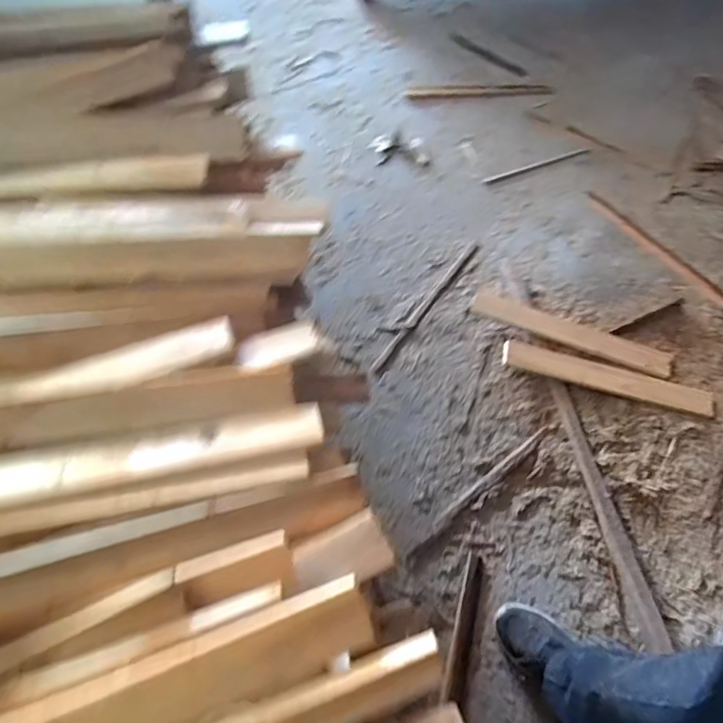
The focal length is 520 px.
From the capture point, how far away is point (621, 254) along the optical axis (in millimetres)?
1434

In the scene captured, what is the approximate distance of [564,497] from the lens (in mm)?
1124

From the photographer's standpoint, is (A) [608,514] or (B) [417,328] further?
(B) [417,328]

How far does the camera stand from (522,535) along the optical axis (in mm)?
1095

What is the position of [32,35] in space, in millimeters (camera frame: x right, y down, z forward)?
(-549, -544, 866)

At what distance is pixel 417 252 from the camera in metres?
1.41

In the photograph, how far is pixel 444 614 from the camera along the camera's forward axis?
101.6 cm

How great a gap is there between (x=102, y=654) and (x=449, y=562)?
0.71 m

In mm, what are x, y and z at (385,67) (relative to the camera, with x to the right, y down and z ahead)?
(77, -954, 1682)

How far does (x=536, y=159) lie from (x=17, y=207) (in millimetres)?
1467

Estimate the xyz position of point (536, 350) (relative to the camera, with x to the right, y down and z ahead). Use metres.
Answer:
(0.418, -0.026, 1.240)

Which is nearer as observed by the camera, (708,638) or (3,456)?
(3,456)

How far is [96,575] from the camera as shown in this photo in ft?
1.84

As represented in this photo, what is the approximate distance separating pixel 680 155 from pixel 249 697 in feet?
6.07

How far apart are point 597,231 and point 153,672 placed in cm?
144.8

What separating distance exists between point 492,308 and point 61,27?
102.3 cm

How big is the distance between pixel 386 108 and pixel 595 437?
3.796ft

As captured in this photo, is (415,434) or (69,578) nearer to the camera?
(69,578)

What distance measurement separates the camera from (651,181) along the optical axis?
1.56m

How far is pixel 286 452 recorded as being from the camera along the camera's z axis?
0.66 m

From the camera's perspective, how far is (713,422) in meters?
1.22

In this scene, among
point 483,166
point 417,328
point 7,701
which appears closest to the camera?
point 7,701

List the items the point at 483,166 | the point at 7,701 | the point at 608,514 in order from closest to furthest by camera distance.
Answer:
the point at 7,701
the point at 608,514
the point at 483,166
